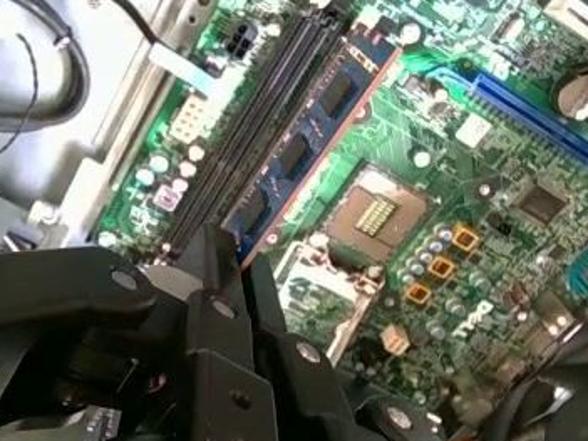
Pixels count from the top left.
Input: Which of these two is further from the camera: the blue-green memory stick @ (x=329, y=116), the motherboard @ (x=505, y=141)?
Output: the motherboard
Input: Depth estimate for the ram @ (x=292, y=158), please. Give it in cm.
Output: 17.5 centimeters
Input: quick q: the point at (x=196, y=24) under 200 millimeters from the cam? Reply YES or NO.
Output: NO
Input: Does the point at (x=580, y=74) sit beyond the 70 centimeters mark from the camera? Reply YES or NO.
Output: NO
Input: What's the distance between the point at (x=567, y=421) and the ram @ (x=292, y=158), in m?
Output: 0.201 meters
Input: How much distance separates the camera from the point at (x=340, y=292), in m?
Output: 0.350 meters
